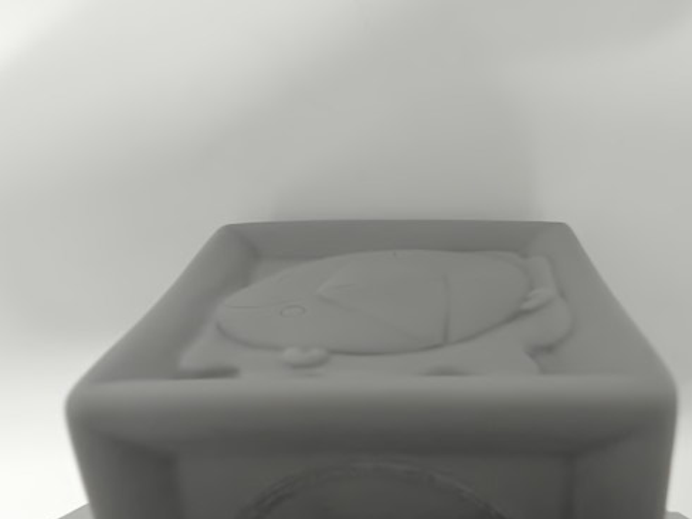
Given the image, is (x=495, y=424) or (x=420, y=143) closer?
(x=495, y=424)

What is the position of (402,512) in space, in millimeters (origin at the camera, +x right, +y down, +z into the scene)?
(6, 25, 72)

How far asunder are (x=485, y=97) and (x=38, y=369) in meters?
0.089

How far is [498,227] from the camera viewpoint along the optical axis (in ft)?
0.370

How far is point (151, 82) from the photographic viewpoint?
0.113 m

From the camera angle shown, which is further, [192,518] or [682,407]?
[682,407]

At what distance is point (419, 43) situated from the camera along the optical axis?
0.356 feet

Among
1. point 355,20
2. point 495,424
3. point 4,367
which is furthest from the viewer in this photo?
point 4,367

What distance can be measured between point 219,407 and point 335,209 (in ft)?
0.176

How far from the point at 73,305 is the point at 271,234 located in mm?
38

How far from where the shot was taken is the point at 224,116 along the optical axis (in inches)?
4.49

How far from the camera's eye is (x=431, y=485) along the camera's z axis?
0.070m

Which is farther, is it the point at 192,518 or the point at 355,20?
the point at 355,20

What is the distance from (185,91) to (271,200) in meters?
0.021

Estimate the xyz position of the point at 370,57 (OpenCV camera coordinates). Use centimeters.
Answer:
(0.4, -3.1, 11.0)

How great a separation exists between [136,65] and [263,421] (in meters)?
0.067

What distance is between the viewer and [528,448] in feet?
0.225

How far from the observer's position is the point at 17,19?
0.112 m

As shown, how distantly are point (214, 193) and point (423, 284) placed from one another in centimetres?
4.1

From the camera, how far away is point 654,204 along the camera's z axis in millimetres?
112

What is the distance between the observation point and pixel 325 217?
0.117 m

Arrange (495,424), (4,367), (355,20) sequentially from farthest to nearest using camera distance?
(4,367)
(355,20)
(495,424)

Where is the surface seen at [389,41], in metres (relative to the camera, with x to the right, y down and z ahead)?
(0.007, -0.033, 0.109)
